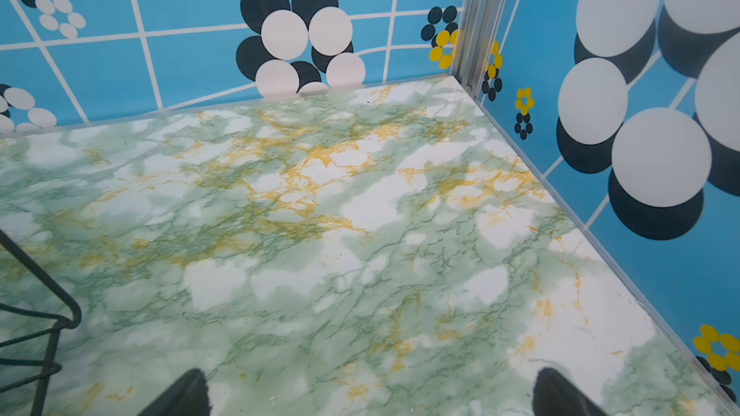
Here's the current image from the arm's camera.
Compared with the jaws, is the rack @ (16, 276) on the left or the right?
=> Left.
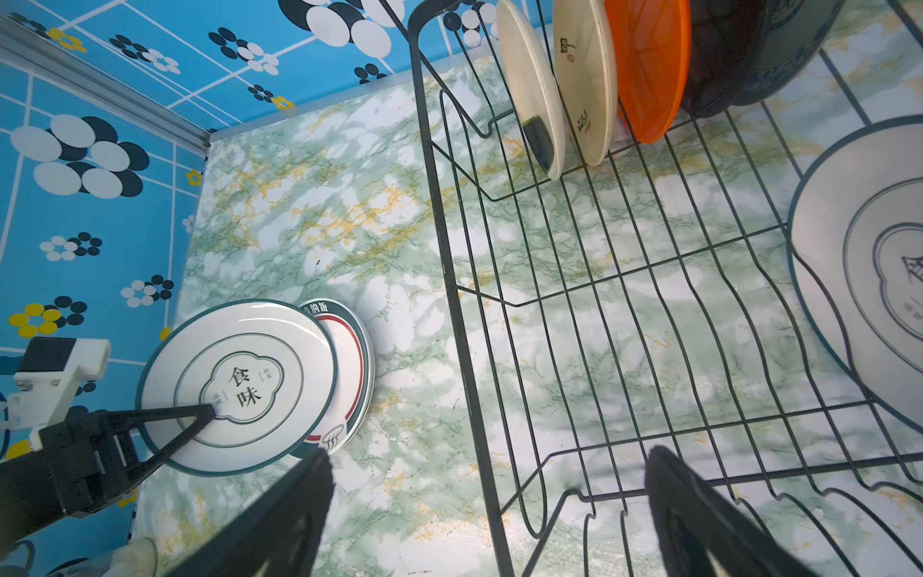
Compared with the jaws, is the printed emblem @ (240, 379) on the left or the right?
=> Left.
